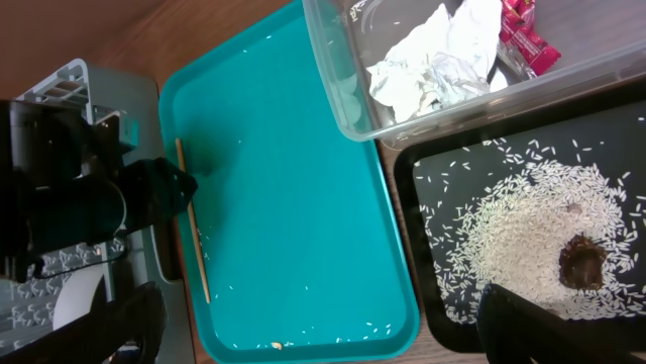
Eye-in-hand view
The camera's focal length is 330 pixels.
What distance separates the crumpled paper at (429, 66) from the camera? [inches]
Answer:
Roughly 11.4 inches.
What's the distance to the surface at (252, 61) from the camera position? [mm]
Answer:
Estimated at 426 millimetres.
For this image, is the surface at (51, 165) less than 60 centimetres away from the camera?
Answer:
yes
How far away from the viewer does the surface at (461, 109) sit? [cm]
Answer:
It's about 23.5 centimetres away.
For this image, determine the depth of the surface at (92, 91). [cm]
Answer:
It's roughly 42.6 centimetres from the lens.
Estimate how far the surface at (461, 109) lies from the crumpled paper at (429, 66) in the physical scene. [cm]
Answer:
That's roughly 7.4 centimetres.
